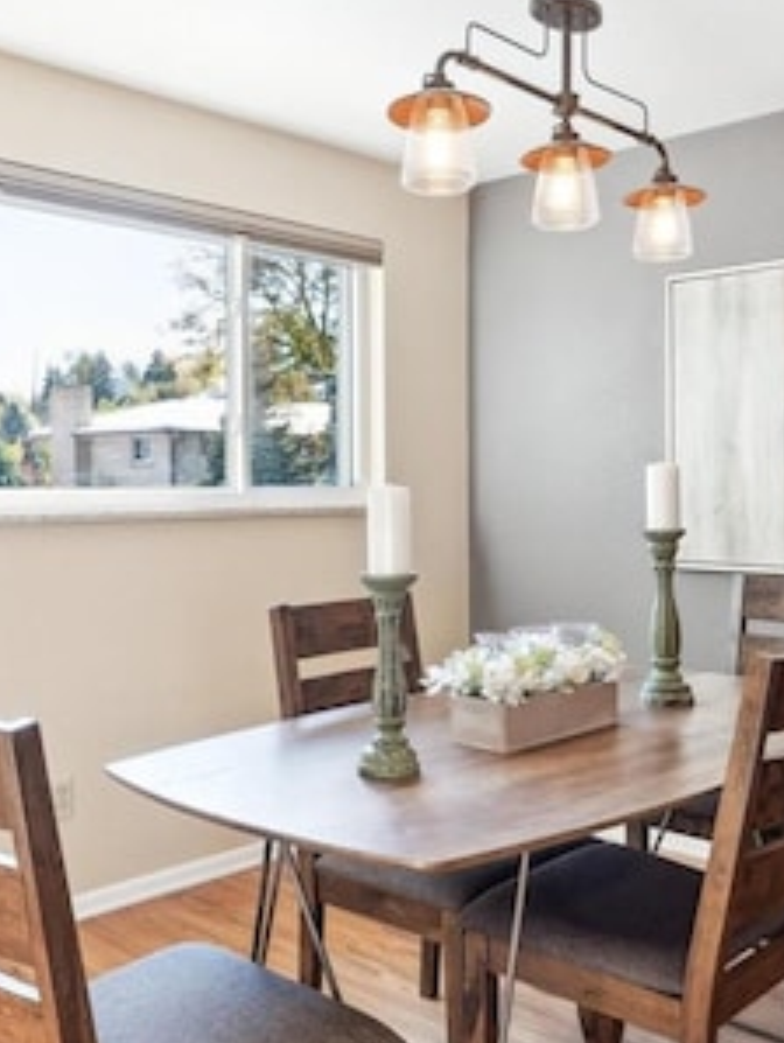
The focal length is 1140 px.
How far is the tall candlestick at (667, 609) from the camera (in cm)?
243.4
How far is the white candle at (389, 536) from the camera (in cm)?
181.4
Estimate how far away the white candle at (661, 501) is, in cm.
246.3
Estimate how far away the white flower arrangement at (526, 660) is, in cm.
206.1
